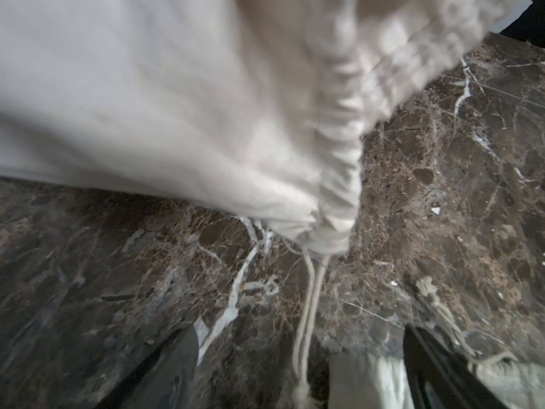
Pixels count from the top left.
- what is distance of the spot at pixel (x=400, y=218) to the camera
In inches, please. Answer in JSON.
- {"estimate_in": 6.8}
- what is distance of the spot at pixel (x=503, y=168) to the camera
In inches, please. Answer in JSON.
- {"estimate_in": 7.8}
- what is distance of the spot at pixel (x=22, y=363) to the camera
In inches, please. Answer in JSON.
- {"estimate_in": 5.3}
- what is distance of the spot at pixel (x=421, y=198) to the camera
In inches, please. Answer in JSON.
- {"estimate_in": 7.1}
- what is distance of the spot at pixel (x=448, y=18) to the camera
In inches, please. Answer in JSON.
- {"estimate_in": 2.3}
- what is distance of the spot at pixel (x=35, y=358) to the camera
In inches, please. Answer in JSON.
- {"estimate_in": 5.4}
